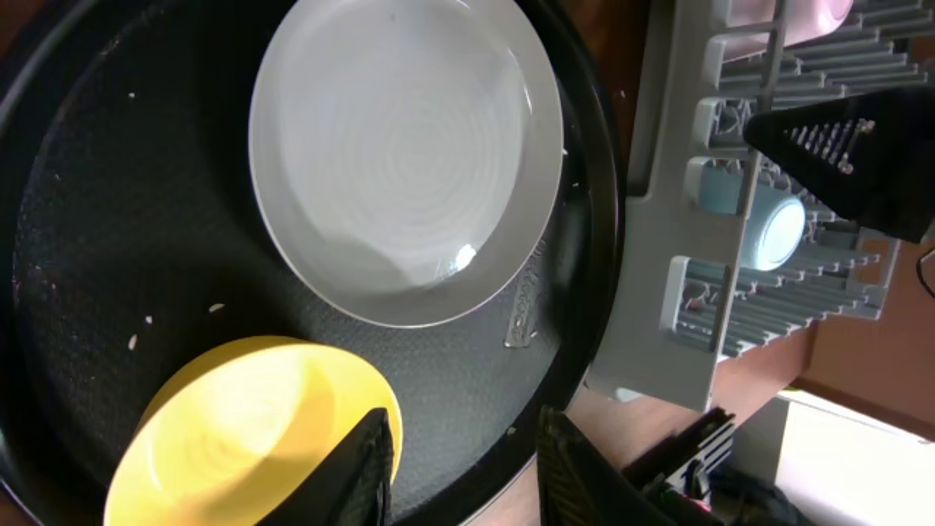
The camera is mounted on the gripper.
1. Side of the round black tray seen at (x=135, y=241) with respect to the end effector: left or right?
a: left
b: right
a
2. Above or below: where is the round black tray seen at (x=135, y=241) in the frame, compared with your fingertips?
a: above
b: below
a
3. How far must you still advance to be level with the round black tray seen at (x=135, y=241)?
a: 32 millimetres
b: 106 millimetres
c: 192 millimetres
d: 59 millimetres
b
